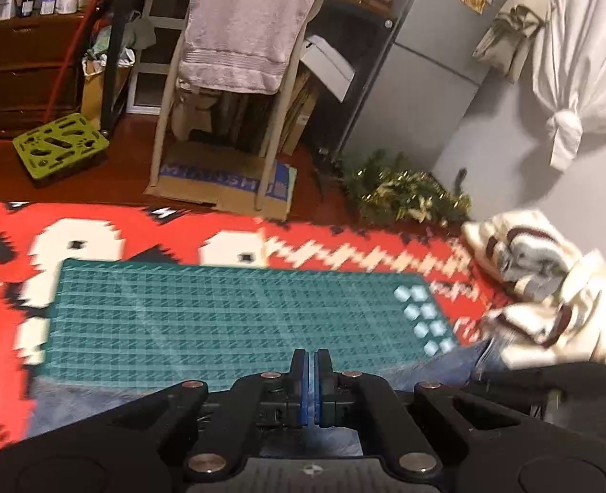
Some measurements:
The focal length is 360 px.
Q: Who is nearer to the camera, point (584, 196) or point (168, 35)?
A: point (584, 196)
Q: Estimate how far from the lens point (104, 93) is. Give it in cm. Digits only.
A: 104.2
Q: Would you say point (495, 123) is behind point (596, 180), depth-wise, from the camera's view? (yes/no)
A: yes
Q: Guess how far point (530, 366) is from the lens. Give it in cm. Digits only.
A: 15.9
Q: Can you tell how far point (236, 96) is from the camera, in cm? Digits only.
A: 128.7
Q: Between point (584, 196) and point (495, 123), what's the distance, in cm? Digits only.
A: 54.9
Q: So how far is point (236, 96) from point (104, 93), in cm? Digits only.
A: 50.7
